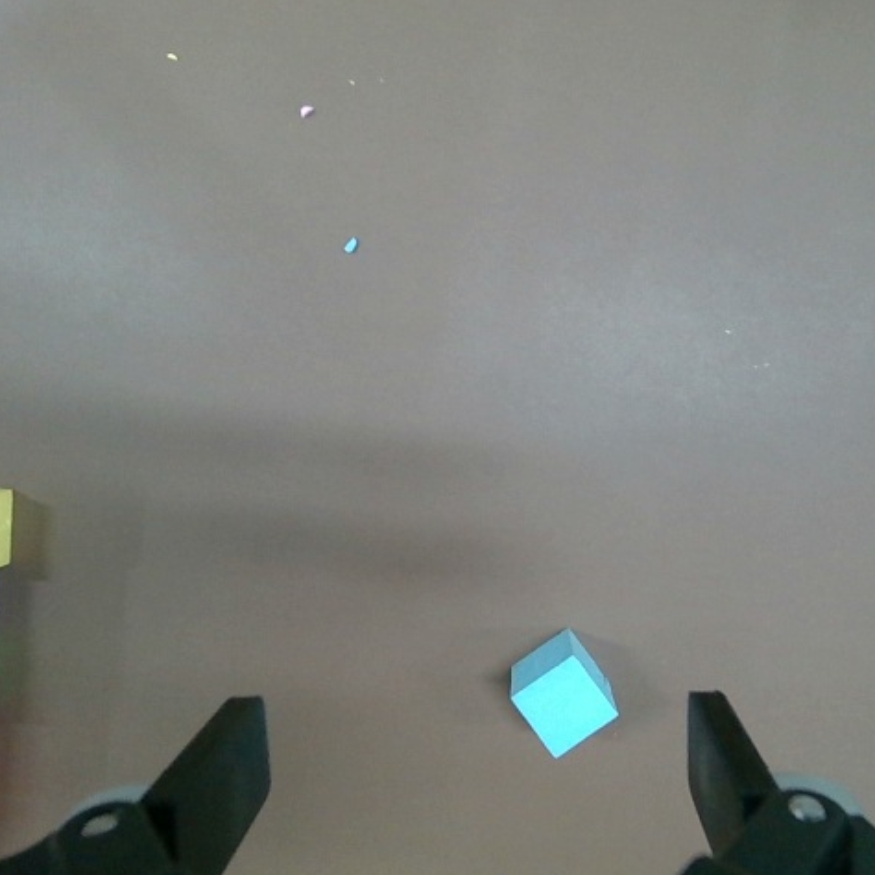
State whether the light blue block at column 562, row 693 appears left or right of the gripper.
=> right
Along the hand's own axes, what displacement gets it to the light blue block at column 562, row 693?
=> right by 4.0 cm, down by 16.7 cm and forward by 34.6 cm
